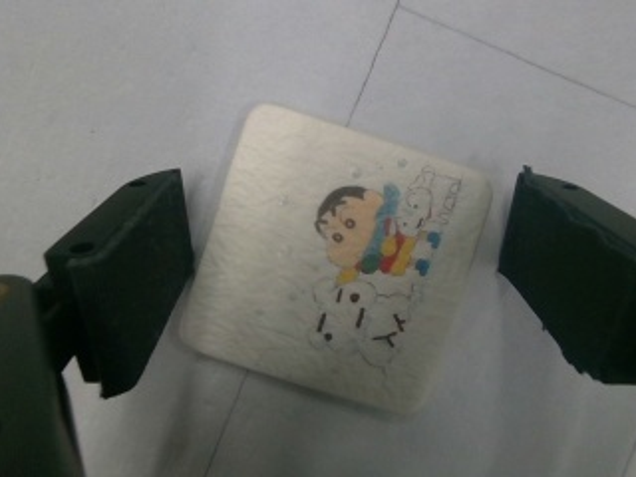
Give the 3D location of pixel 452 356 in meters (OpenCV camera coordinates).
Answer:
(0.032, 0.028, 0.102)

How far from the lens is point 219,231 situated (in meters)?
0.095

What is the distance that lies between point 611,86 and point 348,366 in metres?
0.090

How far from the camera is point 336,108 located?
0.100 meters

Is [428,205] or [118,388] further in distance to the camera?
[428,205]

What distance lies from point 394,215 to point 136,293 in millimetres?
54

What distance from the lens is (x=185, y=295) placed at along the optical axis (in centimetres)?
9.9

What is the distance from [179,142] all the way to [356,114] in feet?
0.135

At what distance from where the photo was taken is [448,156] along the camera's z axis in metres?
0.101

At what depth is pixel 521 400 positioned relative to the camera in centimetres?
10.3

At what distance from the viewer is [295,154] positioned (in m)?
0.094

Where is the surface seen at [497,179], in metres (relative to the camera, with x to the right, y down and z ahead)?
(0.042, -0.014, 0.101)

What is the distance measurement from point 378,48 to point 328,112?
0.73 inches

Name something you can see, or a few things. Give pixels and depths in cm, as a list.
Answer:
- table (46, 90): 9.8 cm
- square cartoon-printed tile (340, 259): 9.4 cm

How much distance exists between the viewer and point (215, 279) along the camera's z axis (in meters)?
0.095

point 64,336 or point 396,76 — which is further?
point 396,76

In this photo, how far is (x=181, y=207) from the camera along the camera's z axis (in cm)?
9.0
